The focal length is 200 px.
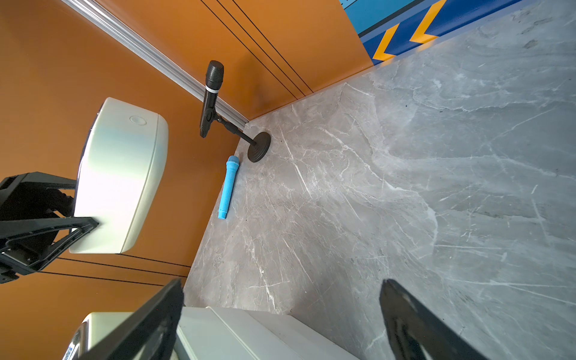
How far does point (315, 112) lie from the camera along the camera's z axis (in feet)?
2.004

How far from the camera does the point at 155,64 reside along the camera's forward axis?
0.749 meters

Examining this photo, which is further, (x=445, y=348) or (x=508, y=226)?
(x=508, y=226)

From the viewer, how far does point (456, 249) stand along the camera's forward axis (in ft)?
0.879

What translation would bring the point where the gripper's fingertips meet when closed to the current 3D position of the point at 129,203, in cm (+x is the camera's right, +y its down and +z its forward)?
(-17.6, -2.0, 13.8)

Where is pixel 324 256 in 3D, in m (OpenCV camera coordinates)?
(0.084, 0.149, 0.398)

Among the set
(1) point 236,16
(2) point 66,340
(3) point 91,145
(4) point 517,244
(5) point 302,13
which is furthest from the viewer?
(2) point 66,340

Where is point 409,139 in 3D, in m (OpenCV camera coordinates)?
(0.237, -0.062, 0.373)

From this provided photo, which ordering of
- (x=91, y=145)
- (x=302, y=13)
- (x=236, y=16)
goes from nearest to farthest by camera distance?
(x=91, y=145)
(x=302, y=13)
(x=236, y=16)

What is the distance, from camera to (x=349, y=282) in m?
0.346

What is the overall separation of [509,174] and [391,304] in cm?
30.8

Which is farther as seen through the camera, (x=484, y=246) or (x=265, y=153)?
(x=265, y=153)

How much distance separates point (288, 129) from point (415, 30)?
0.390 meters

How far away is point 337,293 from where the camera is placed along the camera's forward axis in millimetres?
353

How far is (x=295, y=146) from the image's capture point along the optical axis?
0.612 m

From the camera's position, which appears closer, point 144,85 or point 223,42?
point 223,42

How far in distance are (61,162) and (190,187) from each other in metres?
0.366

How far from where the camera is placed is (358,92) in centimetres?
51.7

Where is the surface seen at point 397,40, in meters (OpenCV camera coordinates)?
(0.272, -0.295, 0.472)

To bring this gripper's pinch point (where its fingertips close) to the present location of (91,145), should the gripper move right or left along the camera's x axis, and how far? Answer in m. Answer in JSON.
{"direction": "left", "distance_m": 0.185}

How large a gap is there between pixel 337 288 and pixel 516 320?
8.34 inches

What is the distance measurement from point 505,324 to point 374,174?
0.241 metres

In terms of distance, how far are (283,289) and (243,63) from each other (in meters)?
0.631

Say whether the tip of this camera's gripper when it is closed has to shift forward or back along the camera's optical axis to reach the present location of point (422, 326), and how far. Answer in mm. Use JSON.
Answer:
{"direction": "back", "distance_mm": 25}

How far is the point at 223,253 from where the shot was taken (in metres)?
0.655

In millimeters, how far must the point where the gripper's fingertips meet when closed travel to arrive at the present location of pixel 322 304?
323

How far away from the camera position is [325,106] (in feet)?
1.935
